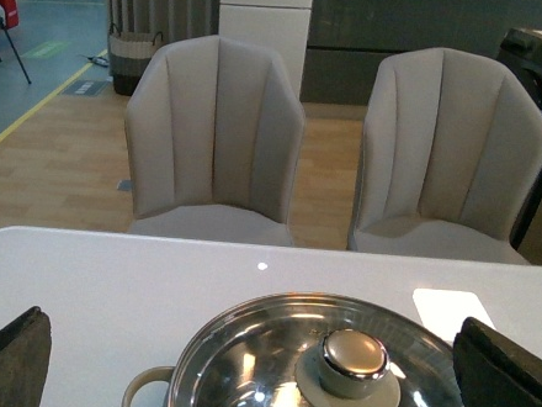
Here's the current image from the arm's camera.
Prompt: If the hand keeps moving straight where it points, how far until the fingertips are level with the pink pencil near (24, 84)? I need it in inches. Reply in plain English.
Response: I can't spot any pink pencil.

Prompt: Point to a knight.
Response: I can't find the knight in this picture.

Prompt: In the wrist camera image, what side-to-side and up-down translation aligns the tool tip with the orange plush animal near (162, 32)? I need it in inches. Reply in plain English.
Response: There isn't an orange plush animal in this view.

